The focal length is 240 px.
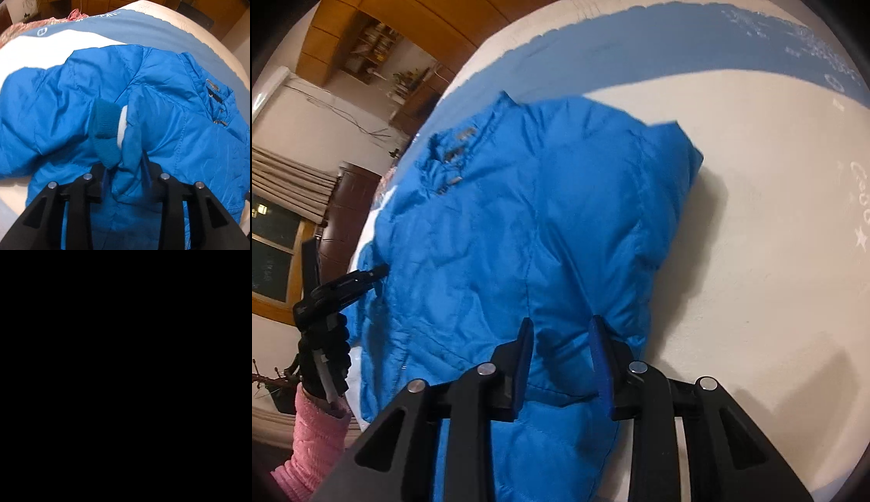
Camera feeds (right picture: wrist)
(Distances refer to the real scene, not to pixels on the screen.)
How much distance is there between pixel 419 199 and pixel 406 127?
2.813 m

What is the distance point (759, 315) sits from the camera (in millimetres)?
89

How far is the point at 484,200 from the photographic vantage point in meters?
0.193

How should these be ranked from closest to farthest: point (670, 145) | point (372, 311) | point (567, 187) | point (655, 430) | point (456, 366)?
point (655, 430) → point (670, 145) → point (567, 187) → point (456, 366) → point (372, 311)

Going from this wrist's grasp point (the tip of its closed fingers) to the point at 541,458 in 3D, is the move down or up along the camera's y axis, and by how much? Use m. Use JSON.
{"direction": "down", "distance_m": 0.080}

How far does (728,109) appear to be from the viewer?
11.9cm

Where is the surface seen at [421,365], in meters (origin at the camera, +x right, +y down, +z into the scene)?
(-0.132, 0.098, 0.179)

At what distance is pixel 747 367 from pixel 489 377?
0.405 feet

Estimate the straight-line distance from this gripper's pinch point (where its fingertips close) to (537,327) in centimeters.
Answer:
1.5

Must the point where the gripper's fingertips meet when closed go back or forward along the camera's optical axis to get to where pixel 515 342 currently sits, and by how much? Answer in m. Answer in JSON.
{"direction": "back", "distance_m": 0.033}

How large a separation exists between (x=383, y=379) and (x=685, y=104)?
17.39 inches

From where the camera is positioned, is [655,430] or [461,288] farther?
[461,288]

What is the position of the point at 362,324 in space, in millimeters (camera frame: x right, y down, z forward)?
(-370, 116, 312)

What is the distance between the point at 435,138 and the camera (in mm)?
302

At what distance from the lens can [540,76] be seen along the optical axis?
24.8 cm

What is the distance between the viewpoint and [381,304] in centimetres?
27.1

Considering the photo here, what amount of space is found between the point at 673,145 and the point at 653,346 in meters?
0.106

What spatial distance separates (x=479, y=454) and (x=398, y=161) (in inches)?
112.66

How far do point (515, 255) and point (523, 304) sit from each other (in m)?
0.032

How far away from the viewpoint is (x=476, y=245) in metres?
0.177

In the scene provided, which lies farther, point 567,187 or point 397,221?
point 397,221

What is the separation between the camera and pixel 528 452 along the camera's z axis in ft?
0.356

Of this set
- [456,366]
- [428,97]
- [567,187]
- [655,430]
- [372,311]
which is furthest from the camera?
[428,97]

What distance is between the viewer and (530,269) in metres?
0.135

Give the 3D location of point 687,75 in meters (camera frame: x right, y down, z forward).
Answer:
(0.114, -0.169, 0.142)

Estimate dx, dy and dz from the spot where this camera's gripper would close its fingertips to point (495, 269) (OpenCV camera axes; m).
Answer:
(-0.045, -0.031, 0.025)
